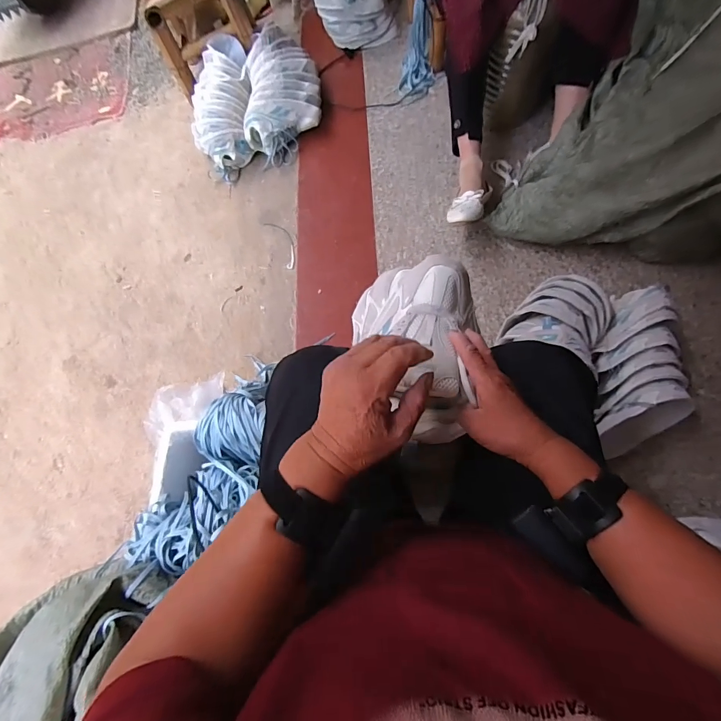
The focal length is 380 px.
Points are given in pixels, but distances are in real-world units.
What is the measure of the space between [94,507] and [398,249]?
39.03 inches

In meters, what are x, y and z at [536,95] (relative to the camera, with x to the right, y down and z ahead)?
(0.470, -0.707, 1.025)

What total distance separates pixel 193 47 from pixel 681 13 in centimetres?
130.9

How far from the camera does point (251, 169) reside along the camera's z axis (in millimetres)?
1187

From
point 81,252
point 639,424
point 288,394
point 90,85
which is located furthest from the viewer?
point 90,85

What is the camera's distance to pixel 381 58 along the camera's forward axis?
1.256 m

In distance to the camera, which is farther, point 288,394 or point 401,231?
point 401,231

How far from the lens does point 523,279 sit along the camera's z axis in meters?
0.965

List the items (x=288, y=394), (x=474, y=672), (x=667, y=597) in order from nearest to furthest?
(x=474, y=672)
(x=667, y=597)
(x=288, y=394)

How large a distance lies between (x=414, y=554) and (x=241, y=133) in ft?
3.919

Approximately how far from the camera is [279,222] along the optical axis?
109.4 centimetres

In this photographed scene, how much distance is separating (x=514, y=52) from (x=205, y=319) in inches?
40.26

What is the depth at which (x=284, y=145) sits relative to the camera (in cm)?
113.2

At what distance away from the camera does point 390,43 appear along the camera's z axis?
50.47 inches

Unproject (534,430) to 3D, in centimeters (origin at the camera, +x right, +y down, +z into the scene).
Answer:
(15.9, 6.4, 34.9)

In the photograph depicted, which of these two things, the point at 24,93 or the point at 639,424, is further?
the point at 24,93

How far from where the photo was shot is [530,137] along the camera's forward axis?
1112 millimetres

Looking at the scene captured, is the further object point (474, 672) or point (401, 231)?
point (401, 231)

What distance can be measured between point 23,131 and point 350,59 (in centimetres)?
121.5

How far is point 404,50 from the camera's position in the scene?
1264 millimetres

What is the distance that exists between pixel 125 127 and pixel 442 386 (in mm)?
1584

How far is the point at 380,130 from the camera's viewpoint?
1.151 metres

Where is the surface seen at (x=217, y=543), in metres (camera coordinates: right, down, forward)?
(-0.111, 0.142, 0.298)
